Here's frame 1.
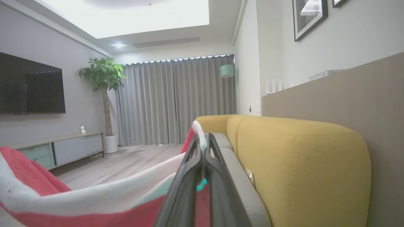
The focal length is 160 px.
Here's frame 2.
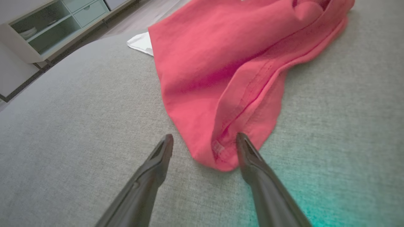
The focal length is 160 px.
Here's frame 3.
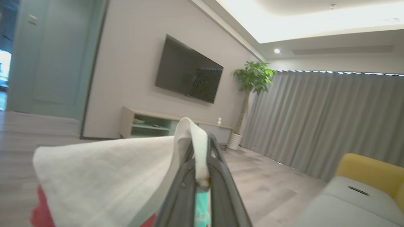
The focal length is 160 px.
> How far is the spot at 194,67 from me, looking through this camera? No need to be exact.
252cm
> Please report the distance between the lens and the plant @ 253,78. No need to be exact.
322cm
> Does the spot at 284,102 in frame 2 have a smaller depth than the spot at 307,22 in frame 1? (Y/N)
Y
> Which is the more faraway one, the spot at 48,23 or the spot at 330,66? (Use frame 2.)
the spot at 48,23
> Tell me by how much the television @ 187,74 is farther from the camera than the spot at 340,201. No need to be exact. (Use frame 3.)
145cm
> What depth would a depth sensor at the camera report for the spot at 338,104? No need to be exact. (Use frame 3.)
283cm
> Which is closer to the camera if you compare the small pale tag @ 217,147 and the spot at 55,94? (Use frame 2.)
the small pale tag @ 217,147
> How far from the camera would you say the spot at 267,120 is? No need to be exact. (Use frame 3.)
373cm
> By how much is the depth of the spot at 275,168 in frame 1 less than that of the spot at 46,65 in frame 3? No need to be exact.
136cm
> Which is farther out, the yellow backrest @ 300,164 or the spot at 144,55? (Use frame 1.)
the spot at 144,55
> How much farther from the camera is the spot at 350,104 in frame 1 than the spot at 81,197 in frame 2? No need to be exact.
49cm
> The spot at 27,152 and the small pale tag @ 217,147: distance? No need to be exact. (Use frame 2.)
23cm
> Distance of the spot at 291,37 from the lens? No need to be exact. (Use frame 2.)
12cm
